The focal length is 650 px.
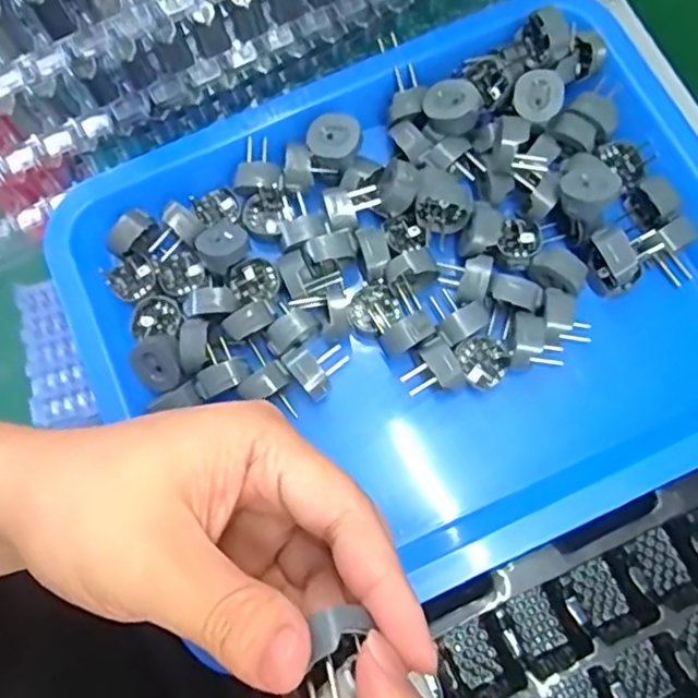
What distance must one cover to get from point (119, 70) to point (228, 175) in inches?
2.93

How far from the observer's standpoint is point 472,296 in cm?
32.3

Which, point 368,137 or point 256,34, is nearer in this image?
point 256,34

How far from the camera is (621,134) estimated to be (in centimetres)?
34.6

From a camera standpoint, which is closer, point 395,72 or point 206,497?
point 206,497

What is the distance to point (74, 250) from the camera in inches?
13.68

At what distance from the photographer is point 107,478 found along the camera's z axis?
19.5 cm

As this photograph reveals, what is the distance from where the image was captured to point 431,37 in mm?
358

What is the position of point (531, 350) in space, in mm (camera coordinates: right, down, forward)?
(88, 1, 312)

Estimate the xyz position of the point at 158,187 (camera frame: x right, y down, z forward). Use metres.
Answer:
(-0.103, -0.088, 0.352)

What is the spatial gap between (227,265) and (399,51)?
0.152m

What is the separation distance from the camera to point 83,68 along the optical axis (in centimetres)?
29.4

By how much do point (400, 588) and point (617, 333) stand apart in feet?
0.721

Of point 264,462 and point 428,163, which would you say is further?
point 428,163

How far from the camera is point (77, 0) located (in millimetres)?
271

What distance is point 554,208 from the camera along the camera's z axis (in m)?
0.339

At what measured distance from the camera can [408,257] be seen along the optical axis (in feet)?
1.076

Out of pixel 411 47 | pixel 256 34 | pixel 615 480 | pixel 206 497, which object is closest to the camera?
pixel 206 497

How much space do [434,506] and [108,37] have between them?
0.267 metres

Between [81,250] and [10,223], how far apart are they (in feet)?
0.138

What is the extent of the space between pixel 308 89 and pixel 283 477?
0.238m

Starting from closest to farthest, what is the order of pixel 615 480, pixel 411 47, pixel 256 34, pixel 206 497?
pixel 206 497 < pixel 615 480 < pixel 256 34 < pixel 411 47

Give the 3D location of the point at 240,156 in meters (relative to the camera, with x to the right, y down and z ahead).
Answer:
(-0.059, -0.105, 0.356)
